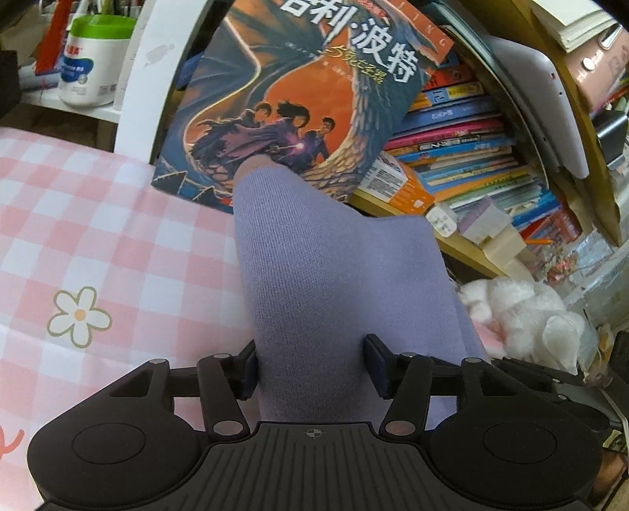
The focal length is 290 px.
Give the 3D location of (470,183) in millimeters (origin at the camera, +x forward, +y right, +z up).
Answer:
(377, 229, 129)

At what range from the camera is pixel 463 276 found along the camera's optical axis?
0.420 m

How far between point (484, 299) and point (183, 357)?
32.5 cm

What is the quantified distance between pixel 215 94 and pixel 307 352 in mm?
178

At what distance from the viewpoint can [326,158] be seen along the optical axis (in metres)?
0.218

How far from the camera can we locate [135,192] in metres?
0.192

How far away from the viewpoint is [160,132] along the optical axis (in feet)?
0.652

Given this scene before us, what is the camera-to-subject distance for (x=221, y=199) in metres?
0.219

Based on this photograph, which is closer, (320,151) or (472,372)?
(472,372)

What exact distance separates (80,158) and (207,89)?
12.8 centimetres

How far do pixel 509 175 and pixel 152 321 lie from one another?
497 millimetres

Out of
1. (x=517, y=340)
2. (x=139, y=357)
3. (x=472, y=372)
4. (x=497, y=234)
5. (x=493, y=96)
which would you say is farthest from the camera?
(x=497, y=234)

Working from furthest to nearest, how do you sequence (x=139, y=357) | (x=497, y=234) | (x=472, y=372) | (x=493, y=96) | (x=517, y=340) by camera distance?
(x=497, y=234)
(x=493, y=96)
(x=517, y=340)
(x=139, y=357)
(x=472, y=372)

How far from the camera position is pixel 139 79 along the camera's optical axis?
15.8 cm

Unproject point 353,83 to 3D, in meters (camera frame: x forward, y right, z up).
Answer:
(0.183, 0.028, 0.137)

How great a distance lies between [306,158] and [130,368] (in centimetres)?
18.5

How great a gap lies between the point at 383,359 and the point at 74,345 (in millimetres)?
152

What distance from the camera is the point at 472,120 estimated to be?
0.295 metres

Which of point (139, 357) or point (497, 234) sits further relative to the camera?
point (497, 234)

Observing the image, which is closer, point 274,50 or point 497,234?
point 274,50

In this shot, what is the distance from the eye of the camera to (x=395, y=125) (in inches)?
8.45

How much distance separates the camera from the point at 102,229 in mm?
158

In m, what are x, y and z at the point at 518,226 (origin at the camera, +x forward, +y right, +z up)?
(0.457, 0.386, 0.085)
